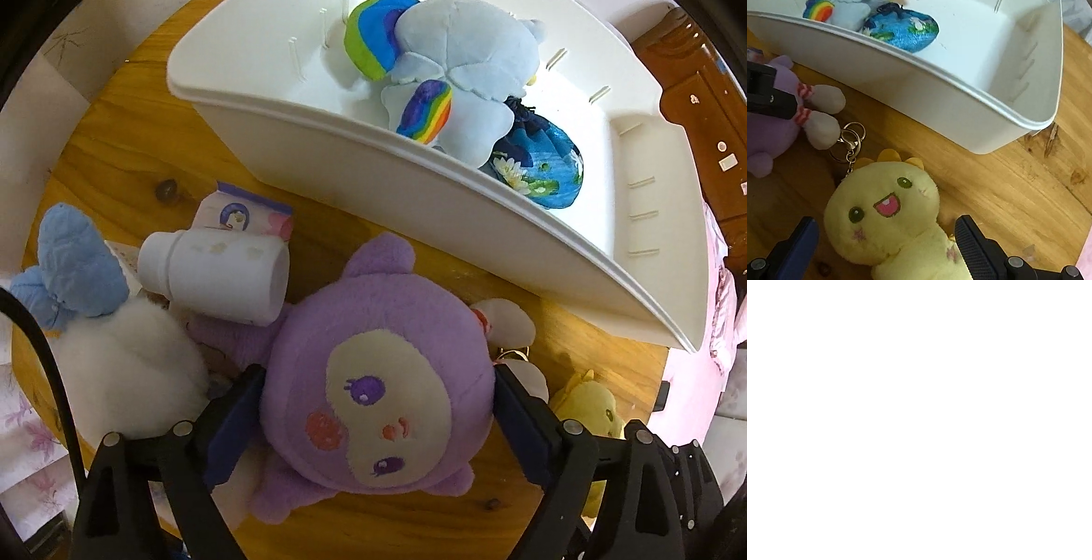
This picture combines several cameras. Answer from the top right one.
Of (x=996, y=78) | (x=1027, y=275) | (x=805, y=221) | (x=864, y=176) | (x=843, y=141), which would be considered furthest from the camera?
(x=996, y=78)

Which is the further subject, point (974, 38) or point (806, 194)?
point (974, 38)

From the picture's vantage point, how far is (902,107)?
175 mm

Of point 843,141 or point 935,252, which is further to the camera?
point 843,141

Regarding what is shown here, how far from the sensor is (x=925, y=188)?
4.71 inches

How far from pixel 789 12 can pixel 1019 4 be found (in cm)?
30.4

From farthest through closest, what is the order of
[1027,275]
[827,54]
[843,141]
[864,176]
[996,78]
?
[996,78] → [843,141] → [827,54] → [864,176] → [1027,275]

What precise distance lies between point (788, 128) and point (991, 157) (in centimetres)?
16.9

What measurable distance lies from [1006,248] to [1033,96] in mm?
122

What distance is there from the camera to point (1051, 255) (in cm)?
15.6

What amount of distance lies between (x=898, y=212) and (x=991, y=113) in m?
0.074

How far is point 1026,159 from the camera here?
0.188 meters

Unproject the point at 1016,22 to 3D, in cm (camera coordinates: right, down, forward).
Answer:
(14.4, -16.9, 25.4)

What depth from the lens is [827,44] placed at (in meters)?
0.137

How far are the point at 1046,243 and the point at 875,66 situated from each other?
0.207m

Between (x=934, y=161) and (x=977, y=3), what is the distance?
246 mm

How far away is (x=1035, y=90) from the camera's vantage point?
13.4 centimetres

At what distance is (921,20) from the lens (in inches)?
7.65

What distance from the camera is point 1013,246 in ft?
0.516

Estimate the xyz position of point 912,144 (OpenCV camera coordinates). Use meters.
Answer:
(-0.006, 0.004, 0.181)

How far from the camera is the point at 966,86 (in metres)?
0.110

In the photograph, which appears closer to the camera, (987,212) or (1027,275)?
(1027,275)

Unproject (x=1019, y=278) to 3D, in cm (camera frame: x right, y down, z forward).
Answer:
(4.0, 4.9, 6.2)
